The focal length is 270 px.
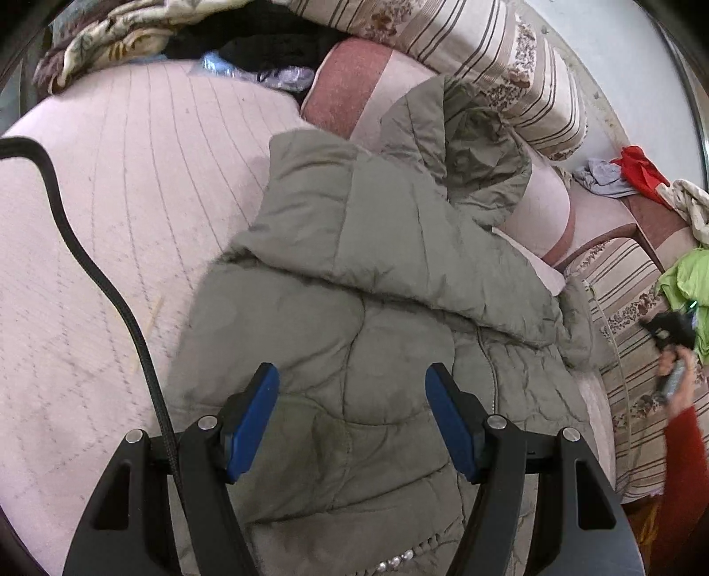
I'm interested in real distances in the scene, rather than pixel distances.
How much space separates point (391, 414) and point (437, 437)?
4.3 centimetres

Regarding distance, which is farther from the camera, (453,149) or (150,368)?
(453,149)

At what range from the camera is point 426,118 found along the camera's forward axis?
31.6 centimetres

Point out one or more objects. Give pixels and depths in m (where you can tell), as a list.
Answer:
- pink quilted bed cover [111, 212]
- patterned blanket [106, 35]
- olive-green padded jacket [354, 275]: 0.179 m
- pink-and-red bolster [346, 84]: 0.384 m
- black cable [102, 283]

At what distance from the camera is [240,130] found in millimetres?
289

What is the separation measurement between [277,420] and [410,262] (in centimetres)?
13.9

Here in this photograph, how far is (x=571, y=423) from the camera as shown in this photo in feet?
0.853

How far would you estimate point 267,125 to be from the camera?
1.078 ft

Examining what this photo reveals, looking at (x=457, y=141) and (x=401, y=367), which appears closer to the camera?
(x=401, y=367)

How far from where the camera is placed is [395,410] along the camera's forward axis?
6.38 inches

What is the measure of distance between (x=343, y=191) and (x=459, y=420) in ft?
0.596

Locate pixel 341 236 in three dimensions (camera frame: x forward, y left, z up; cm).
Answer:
(18.0, 0.8, 4.0)

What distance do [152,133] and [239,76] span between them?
25.1 centimetres

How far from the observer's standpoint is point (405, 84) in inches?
15.06

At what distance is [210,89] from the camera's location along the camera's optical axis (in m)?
0.298

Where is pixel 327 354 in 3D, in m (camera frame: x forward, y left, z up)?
(0.157, 0.015, -0.034)

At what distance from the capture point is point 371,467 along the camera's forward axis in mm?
139

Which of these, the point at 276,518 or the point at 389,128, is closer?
the point at 276,518
